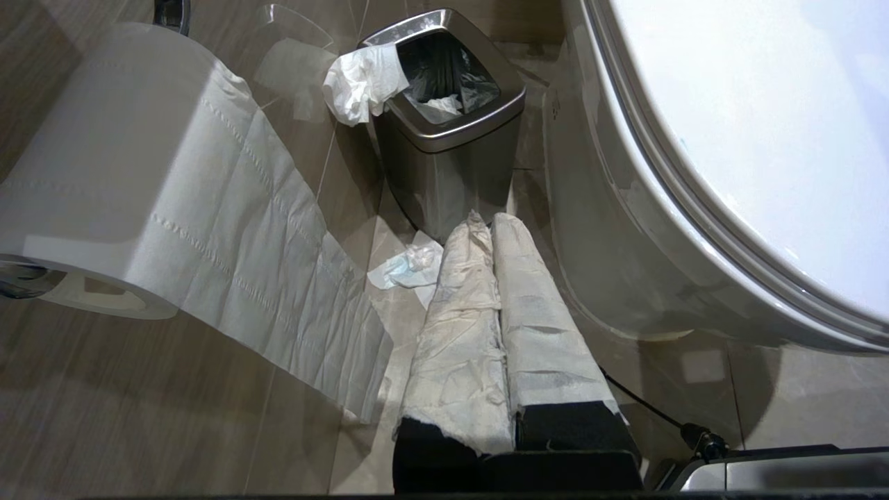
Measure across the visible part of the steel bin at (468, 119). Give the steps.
Actual size ≈ 21.8 cm
Opposite edges: (376, 138), (524, 109)
Size in the image = √((524 − 376)² + (138 − 109)²) = 151 px
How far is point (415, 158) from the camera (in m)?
0.601
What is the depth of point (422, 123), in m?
0.564
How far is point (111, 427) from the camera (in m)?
0.253
